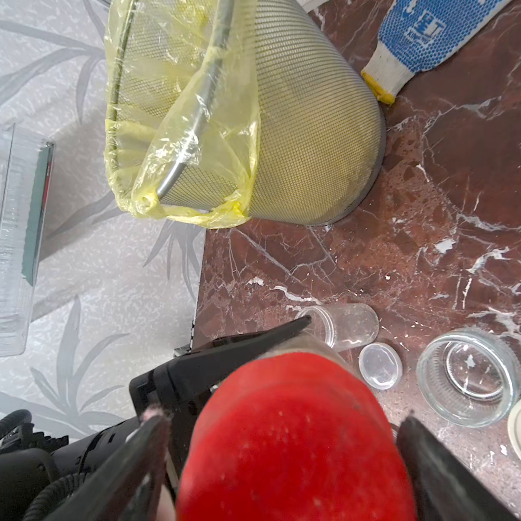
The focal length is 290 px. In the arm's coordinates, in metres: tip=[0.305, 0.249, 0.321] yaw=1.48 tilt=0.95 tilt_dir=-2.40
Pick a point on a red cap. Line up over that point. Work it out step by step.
Red cap: pixel (296, 442)
Going straight down, the gripper lands at: (281, 429)
Error right in the image: about 0.023 m
Error up in the image: about 0.008 m (measured parallel to the ground, though from here the point appears below the landing spot)
Image right, in the arm's axes = (cos(yaw), sin(yaw)) = (cos(1.48), sin(1.48)) = (0.091, 0.996)
Image up, in the arm's axes = (-sin(yaw), cos(yaw)) = (-0.996, 0.091)
Move = error right * image right + error up * image up = 0.023 * (0.091, 0.996) + 0.008 * (-0.996, 0.091) = (-0.006, 0.024) m
New position = tip + move = (0.305, 0.249) + (-0.006, 0.024) = (0.299, 0.273) m
Distance to move = sqrt((-0.006)^2 + 0.024^2) = 0.025 m
Lined up before moving (within 0.02 m)? 0.025 >= 0.02, so no
